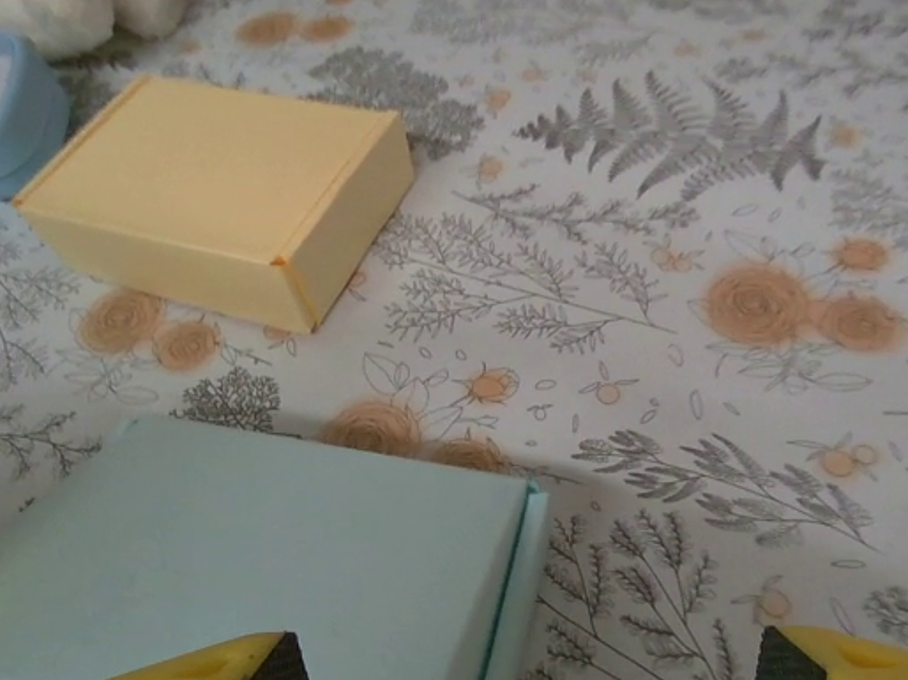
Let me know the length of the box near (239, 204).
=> 15.6cm
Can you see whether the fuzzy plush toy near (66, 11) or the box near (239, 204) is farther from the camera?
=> The fuzzy plush toy
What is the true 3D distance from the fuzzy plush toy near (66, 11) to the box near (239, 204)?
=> 19.8cm
